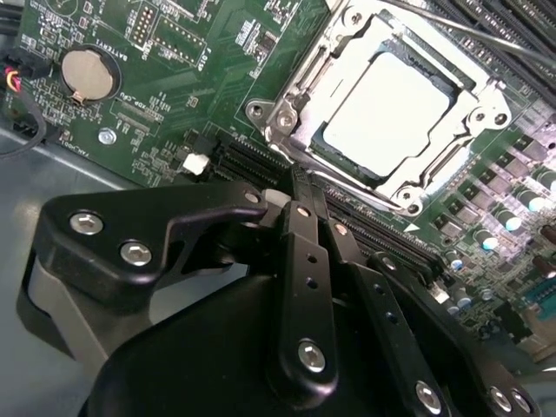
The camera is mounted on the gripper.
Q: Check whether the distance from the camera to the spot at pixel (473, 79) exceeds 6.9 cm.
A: yes
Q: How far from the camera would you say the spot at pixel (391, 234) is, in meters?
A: approximately 0.183 m
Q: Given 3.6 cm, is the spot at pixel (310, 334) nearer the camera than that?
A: no
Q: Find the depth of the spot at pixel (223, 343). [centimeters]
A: approximately 6.5 cm
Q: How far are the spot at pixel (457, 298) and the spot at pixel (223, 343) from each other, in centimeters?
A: approximately 18.4 cm
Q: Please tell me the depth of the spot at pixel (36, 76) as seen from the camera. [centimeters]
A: approximately 13.5 cm
